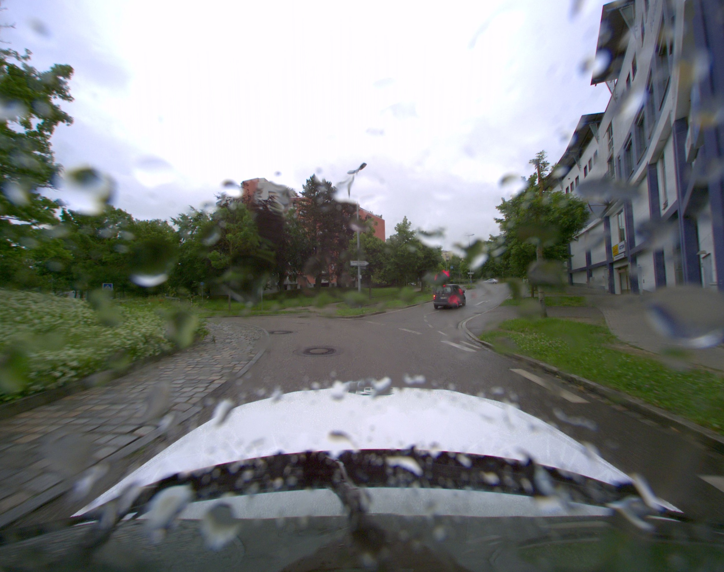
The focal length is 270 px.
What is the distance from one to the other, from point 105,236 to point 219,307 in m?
14.6

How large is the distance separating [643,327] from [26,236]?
56.5 ft

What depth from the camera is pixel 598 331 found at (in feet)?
27.0

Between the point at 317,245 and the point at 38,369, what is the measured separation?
37594 mm

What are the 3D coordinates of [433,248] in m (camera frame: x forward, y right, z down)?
(46.75, 11.50, -6.17)

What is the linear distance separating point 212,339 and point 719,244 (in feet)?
39.7

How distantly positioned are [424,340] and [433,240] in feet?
140

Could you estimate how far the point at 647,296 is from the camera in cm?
1933

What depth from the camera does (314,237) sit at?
1691 inches

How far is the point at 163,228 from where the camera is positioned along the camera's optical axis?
56.1m

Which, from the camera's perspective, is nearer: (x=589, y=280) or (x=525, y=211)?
(x=525, y=211)

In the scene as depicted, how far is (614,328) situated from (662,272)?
11.8 m

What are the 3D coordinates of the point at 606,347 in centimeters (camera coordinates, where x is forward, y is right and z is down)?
(559, 495, 129)

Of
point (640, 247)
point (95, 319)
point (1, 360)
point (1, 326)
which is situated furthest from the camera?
point (640, 247)

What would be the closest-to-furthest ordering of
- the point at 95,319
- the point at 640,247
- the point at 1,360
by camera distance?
the point at 1,360 < the point at 95,319 < the point at 640,247

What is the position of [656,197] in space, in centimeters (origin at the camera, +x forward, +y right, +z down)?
(1574, 1684, -496)

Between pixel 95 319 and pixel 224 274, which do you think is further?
pixel 224 274

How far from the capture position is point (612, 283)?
27318 millimetres

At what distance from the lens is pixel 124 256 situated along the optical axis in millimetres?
24615

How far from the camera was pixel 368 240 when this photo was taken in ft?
98.5

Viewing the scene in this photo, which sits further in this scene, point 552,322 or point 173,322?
point 552,322

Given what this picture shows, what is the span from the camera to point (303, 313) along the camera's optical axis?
77.0 feet

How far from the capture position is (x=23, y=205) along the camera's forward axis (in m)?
5.87
